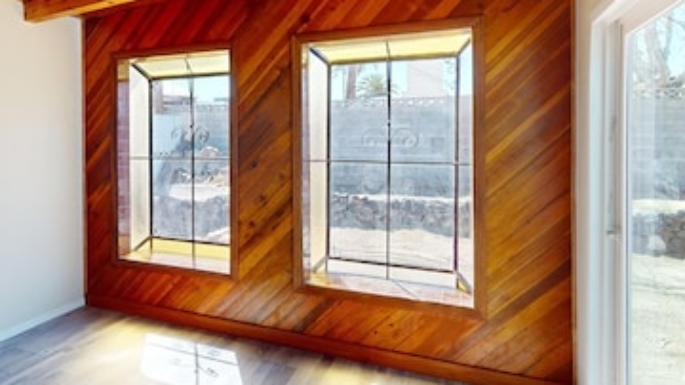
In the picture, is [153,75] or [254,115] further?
[153,75]

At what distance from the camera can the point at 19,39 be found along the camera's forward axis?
9.68ft

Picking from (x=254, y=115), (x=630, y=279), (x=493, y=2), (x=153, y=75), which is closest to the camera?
(x=630, y=279)

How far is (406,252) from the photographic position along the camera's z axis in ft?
10.9

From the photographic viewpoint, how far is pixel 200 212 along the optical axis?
3.67 meters

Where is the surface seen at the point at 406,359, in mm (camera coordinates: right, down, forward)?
(343, 987, 2999)

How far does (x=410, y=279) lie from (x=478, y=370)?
0.68 meters

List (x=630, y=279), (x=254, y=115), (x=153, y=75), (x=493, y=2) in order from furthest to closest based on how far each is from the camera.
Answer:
(x=153, y=75), (x=254, y=115), (x=493, y=2), (x=630, y=279)

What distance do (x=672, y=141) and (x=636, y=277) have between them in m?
0.66

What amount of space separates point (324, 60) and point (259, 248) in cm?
142

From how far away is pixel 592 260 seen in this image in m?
2.35

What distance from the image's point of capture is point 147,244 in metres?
3.85

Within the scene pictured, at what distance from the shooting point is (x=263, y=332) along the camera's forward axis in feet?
10.7

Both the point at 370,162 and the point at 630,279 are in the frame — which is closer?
the point at 630,279

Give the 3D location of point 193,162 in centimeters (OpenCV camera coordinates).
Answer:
(-125, -25, 362)

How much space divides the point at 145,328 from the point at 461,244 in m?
2.35

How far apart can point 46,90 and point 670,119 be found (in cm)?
375

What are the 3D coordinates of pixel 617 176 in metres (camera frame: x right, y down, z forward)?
(1.16, -0.09, 2.23)

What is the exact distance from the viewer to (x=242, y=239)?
3.24 meters

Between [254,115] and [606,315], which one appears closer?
[606,315]

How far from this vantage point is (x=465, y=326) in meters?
2.89

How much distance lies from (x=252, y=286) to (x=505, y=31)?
228 cm

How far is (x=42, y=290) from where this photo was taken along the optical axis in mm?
3335
